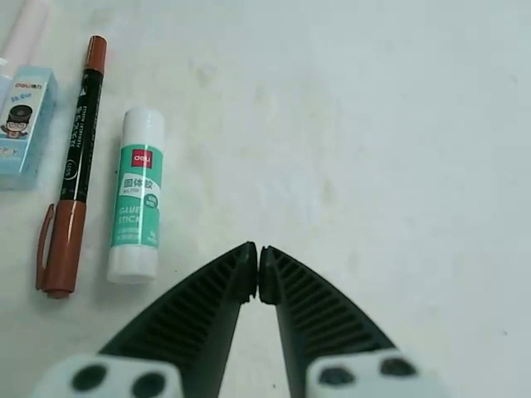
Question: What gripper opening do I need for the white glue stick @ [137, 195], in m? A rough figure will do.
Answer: I'd put it at 0.02 metres.

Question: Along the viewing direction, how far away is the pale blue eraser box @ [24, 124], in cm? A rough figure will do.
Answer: 17 centimetres, roughly.

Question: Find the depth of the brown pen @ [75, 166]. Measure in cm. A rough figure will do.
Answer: 18 centimetres or so.

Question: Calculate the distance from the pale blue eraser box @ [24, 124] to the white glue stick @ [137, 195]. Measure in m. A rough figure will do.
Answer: Close to 0.06 metres.

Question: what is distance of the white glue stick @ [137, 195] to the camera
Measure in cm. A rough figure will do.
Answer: Roughly 17 centimetres from the viewpoint.

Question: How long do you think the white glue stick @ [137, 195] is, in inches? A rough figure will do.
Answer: About 3 inches, I think.

